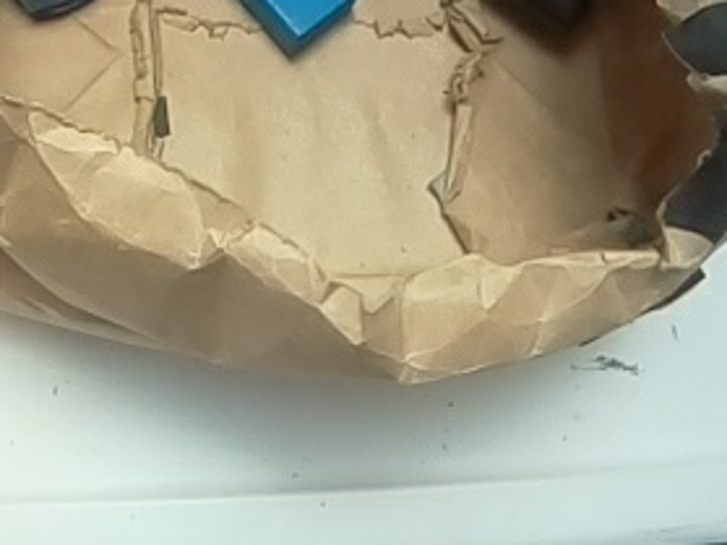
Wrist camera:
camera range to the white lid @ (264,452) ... 11in
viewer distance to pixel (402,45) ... 12in
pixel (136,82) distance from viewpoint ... 11in
